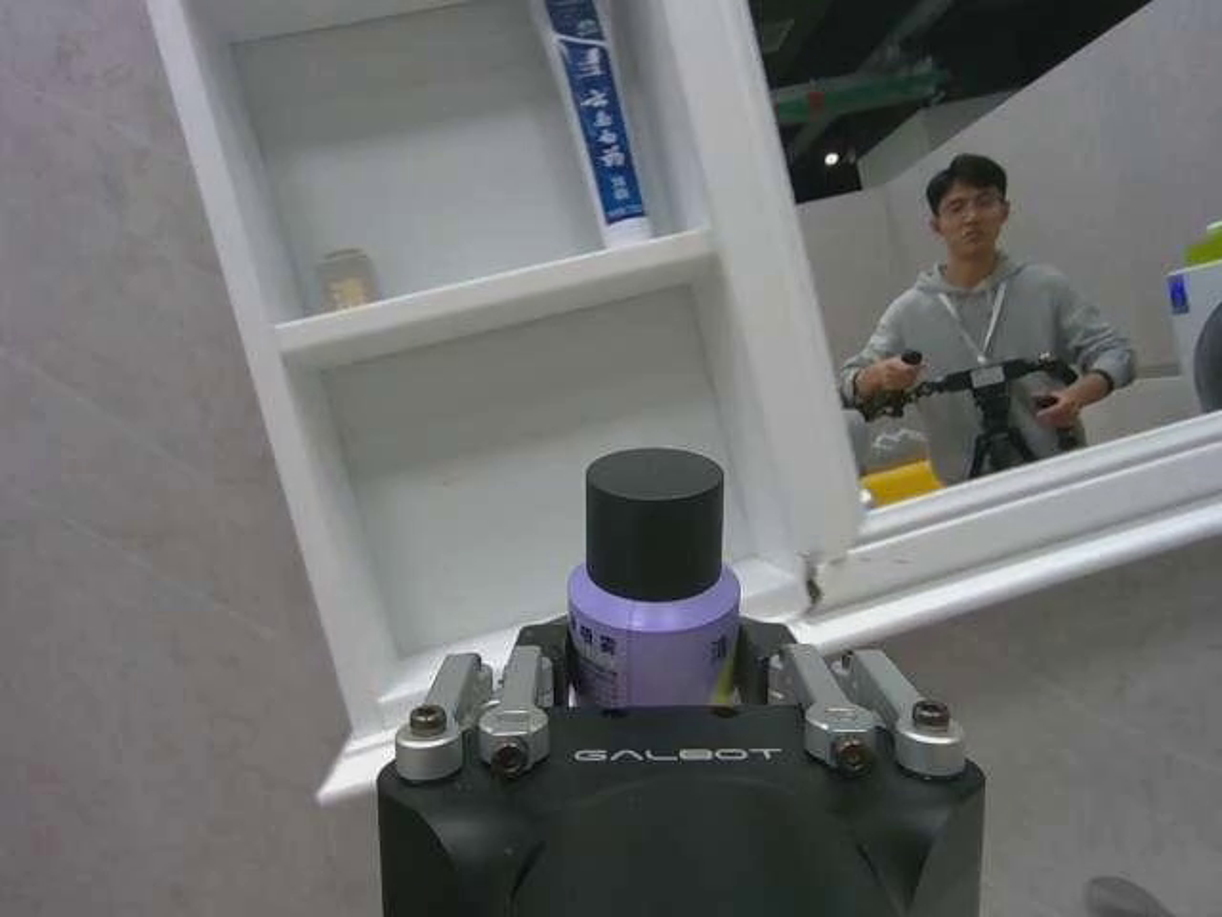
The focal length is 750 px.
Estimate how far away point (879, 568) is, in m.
0.420
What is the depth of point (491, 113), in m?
0.478
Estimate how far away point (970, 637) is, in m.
0.538
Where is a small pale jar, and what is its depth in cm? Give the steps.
Location: (346, 279)
Edges: (320, 284), (373, 273)
Span in the image = √((373 - 320)² + (284 - 273)²) = 54 px
True span ≈ 3.1 cm
Distance from the camera = focal length · true span / span in the image = 750 · 3.1 / 54 = 43.1 cm
